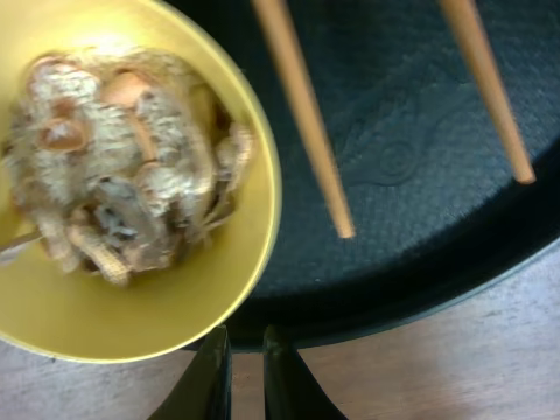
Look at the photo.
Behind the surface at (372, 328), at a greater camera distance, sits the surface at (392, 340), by 27 millimeters.
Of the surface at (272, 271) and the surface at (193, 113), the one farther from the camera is the surface at (272, 271).
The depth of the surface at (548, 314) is 197 millimeters.
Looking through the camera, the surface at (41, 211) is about 140 millimeters away.
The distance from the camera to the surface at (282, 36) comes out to 141 millimeters.
